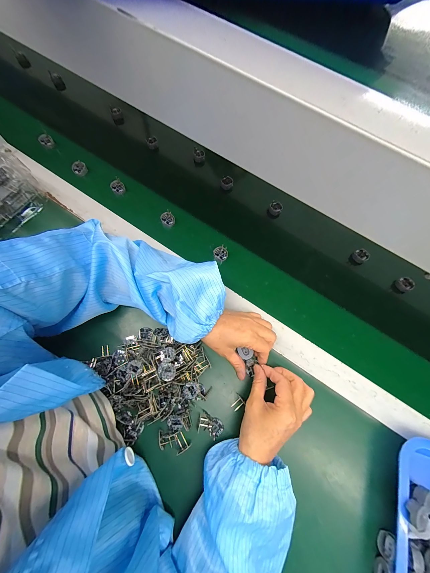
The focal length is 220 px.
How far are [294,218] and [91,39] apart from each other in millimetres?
654

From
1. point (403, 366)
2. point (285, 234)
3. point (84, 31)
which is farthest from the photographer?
point (285, 234)

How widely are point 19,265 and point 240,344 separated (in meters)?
0.28

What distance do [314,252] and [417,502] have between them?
0.60 meters

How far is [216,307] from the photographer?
314mm

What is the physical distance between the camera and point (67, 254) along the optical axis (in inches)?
11.20

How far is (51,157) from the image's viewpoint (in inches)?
20.75

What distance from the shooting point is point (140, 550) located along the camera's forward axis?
212 millimetres

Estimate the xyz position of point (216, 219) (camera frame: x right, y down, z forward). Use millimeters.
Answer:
(6, -265, 855)

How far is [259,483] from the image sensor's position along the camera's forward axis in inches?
10.02

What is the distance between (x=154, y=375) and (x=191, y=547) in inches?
7.83

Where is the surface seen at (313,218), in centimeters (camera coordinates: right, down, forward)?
(31.9, -22.0, 69.6)

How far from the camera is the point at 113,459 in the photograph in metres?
0.23

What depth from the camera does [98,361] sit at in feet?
1.11

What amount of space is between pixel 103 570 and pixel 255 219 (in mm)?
791

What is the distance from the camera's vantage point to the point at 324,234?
69.9 centimetres

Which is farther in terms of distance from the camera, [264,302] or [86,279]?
[264,302]

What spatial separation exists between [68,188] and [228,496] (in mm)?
583

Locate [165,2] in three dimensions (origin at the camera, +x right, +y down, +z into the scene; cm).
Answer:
(-3.4, -19.4, 14.8)

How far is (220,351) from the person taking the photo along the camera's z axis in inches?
12.79

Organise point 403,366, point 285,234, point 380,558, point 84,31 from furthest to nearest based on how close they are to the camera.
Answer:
1. point 285,234
2. point 403,366
3. point 380,558
4. point 84,31

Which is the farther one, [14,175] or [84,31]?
[14,175]

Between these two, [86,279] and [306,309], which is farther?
[306,309]
